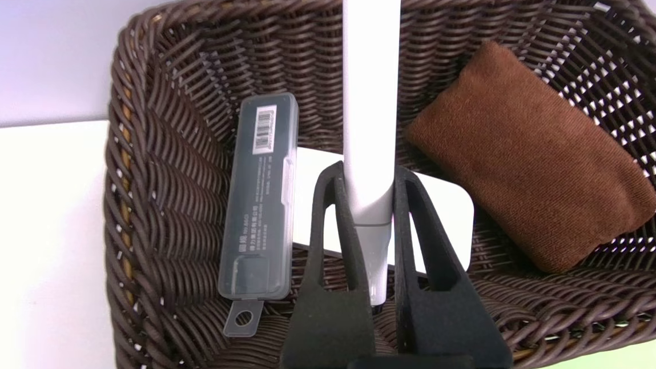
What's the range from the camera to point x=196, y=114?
21.7 centimetres
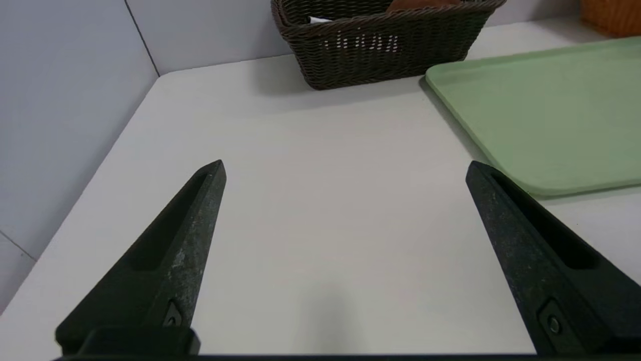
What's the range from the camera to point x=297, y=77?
50.5 centimetres
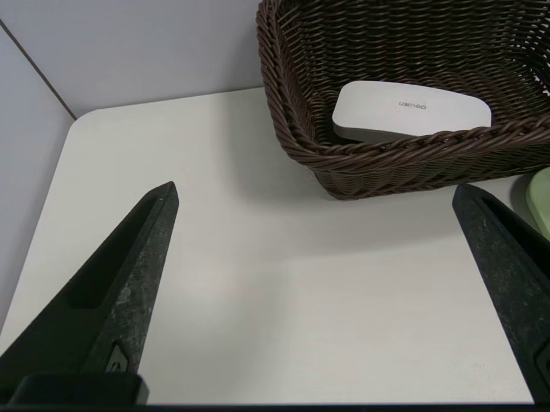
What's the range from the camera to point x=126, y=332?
8.0 centimetres
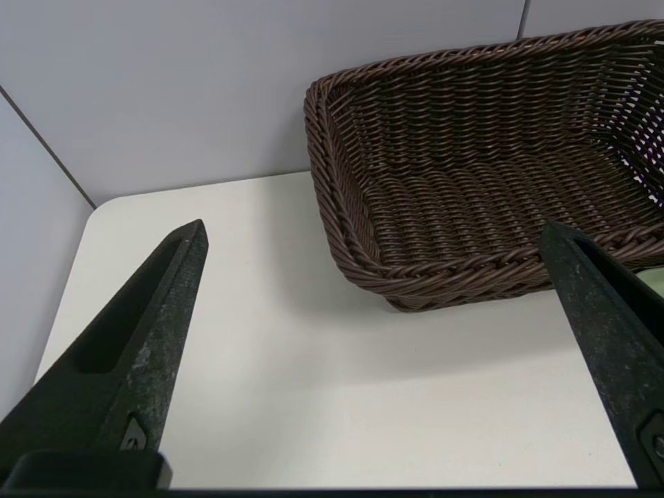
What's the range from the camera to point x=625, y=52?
34.2 centimetres
